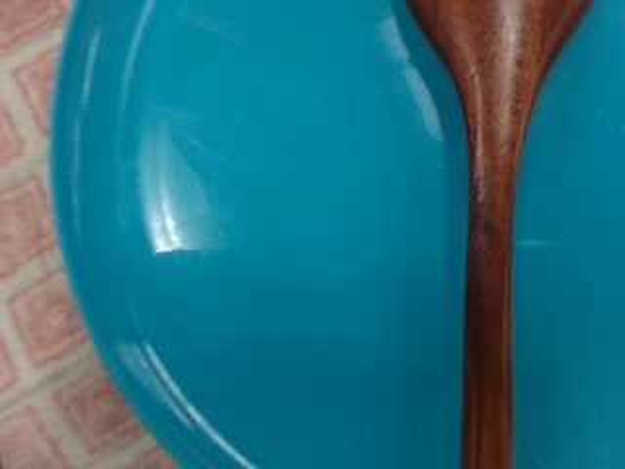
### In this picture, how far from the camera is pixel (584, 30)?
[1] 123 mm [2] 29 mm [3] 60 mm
[1] 123 mm

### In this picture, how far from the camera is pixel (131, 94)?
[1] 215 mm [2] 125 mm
[2] 125 mm

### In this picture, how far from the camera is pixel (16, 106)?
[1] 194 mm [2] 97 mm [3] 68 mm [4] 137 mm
[4] 137 mm

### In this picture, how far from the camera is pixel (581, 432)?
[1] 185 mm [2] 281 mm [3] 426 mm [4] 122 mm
[4] 122 mm

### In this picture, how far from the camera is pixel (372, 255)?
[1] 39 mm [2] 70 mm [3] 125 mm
[3] 125 mm

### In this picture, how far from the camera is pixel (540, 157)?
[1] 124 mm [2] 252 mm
[1] 124 mm

